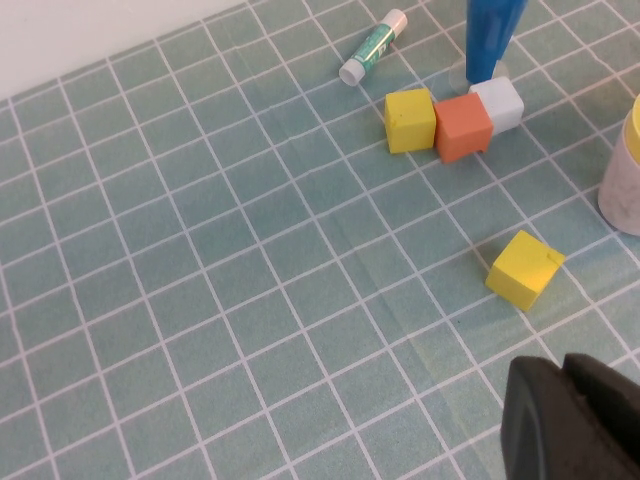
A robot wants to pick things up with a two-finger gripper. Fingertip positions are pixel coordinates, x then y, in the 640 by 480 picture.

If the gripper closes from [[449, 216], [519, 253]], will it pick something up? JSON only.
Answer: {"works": false, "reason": "finger_hits_object"}

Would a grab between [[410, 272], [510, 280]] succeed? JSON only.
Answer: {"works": false, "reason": "finger_hits_object"}

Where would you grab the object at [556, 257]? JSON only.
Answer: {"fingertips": [[485, 255], [557, 300]]}

